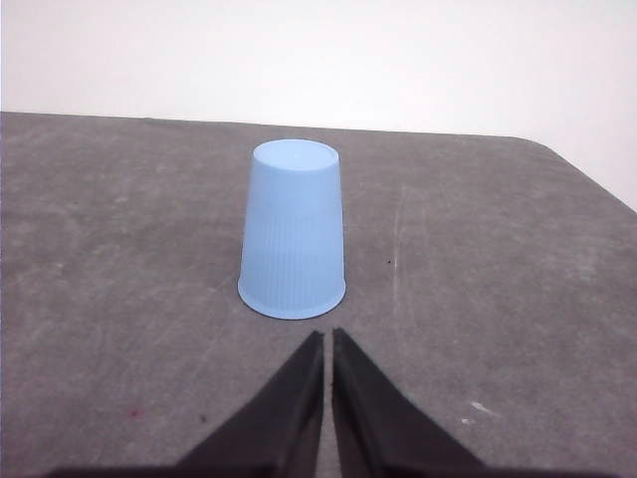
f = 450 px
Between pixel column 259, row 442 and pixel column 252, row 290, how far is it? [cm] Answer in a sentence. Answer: distance from pixel column 252, row 290 to pixel column 259, row 442 is roughly 25.5 cm
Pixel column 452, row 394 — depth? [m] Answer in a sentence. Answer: Pixel column 452, row 394 sits 0.271 m from the camera.
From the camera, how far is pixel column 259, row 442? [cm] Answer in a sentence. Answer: Pixel column 259, row 442 appears at a camera distance of 7.2 cm.
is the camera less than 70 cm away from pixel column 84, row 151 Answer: yes
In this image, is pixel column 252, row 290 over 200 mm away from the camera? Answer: yes
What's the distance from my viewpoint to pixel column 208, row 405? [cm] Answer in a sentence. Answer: The depth of pixel column 208, row 405 is 25.3 cm.
